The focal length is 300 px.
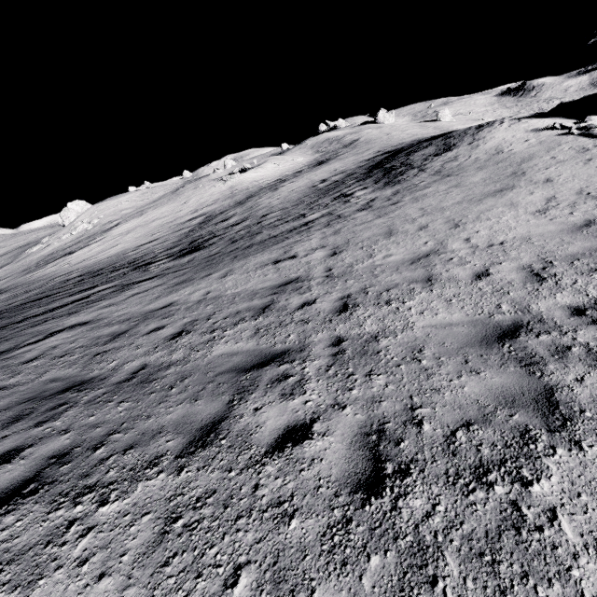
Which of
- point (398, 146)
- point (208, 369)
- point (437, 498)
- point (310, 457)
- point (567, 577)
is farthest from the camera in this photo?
point (398, 146)

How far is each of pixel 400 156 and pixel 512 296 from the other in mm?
21239

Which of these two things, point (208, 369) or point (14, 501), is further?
point (208, 369)

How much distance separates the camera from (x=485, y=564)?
2.19 m

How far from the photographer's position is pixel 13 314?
1385cm

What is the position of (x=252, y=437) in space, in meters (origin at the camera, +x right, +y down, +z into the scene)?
(-0.57, 1.73, 3.70)

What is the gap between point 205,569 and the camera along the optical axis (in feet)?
8.02

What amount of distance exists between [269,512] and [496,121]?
29.0m

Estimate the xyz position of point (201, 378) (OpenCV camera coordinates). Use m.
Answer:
(-1.71, 1.41, 5.29)

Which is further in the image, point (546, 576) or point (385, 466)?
point (385, 466)

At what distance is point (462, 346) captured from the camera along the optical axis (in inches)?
189

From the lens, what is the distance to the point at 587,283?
5.79 metres

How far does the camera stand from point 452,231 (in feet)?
31.4

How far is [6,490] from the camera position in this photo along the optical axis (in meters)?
3.54

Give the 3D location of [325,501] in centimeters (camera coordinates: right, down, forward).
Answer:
(25, 193, 284)

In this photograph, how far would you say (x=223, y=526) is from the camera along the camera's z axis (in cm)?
275

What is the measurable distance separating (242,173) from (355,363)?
45625 mm

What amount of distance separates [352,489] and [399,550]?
0.63 m

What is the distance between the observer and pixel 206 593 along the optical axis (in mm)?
2291

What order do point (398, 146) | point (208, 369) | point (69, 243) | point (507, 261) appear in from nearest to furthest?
point (208, 369), point (507, 261), point (398, 146), point (69, 243)

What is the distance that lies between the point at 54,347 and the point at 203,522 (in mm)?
8210

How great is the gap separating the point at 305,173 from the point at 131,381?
33499 mm

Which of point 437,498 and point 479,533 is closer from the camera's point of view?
point 479,533
